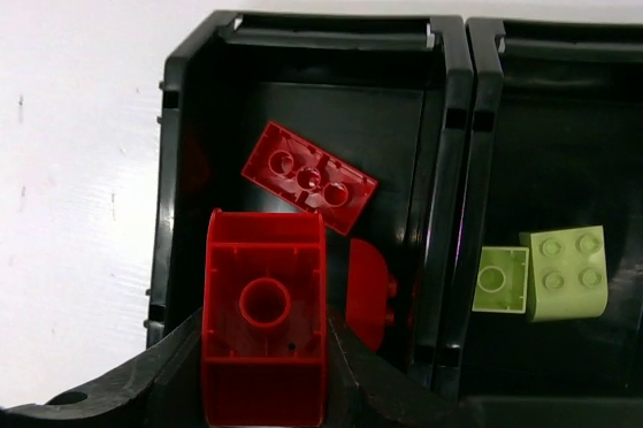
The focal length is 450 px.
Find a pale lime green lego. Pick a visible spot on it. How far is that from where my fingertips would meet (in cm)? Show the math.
Where the fingertips would meet: at (267, 317), depth ≈ 14.9 cm
Pale lime green lego: at (567, 288), depth ≈ 21.4 cm
Forward = object depth - fingertip depth = 21.4 - 14.9 = 6.5 cm
Right of the fingertips ≈ 14.1 cm
Down from the fingertips ≈ -0.5 cm
Total distance = √(forward² + right² + down²) = √(6.5² + 14.1² + (-0.5)²) = 15.5 cm
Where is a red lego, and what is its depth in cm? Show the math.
Location: (293, 169)
Edge pixels: (254, 147), (362, 209)
Apparent size = √((362 - 254)² + (209 - 147)²) = 125 px
Actual size ≈ 6.3 cm
Depth = focal length × actual size / apparent size = 450 × 6.3 / 125 = 22.7 cm
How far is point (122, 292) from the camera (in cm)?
28.0
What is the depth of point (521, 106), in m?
0.229
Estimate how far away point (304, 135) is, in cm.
25.0
